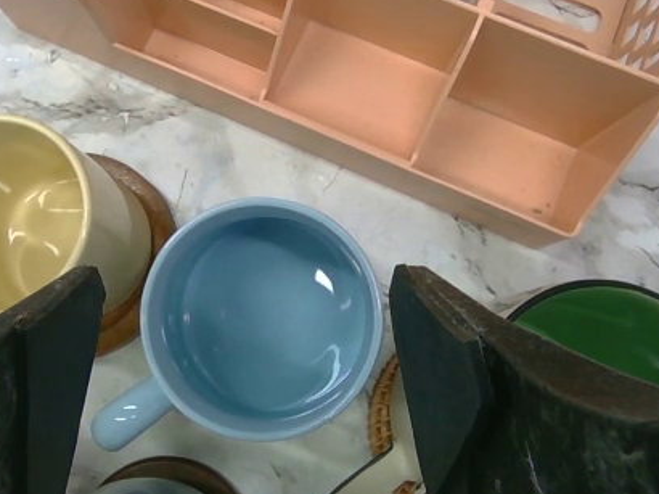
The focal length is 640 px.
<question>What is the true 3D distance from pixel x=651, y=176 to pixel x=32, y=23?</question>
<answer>Estimated: 347 millimetres.</answer>
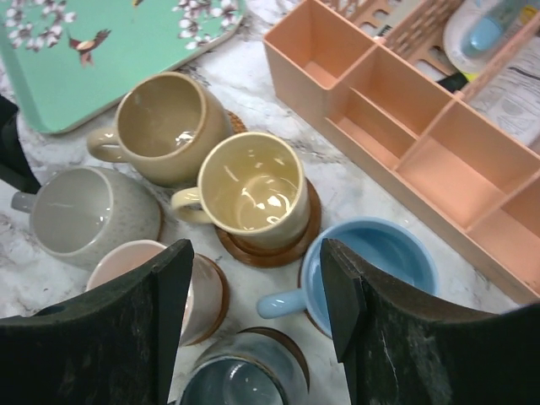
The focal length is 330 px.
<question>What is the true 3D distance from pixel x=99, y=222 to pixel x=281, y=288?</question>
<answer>Estimated: 205 millimetres.</answer>
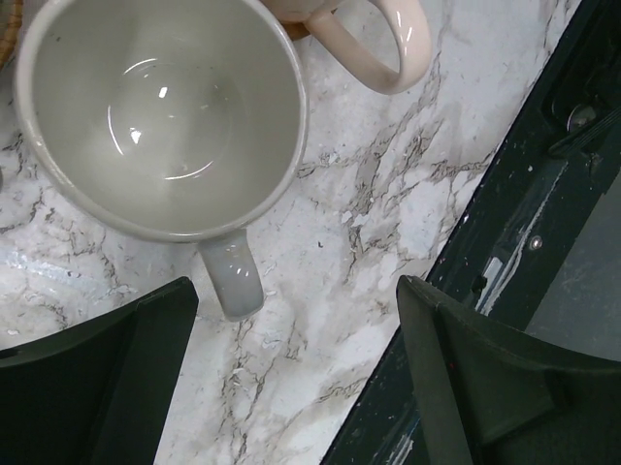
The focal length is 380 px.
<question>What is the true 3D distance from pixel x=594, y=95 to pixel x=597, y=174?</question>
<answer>Estimated: 68 millimetres.</answer>
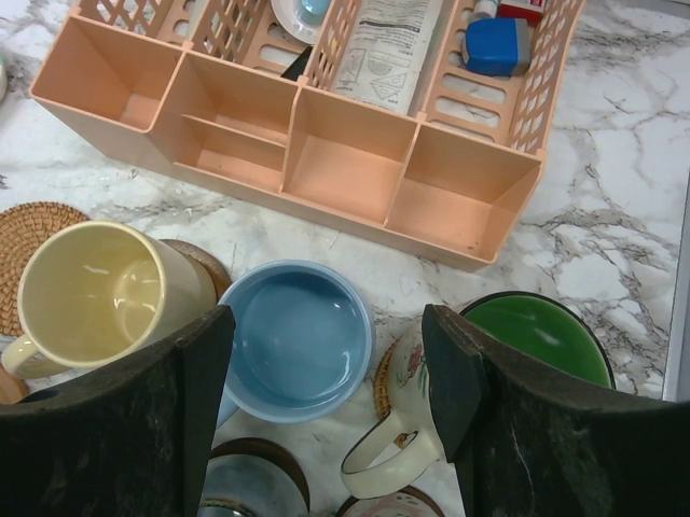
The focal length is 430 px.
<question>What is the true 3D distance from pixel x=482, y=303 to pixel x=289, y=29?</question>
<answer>Estimated: 280 millimetres.</answer>
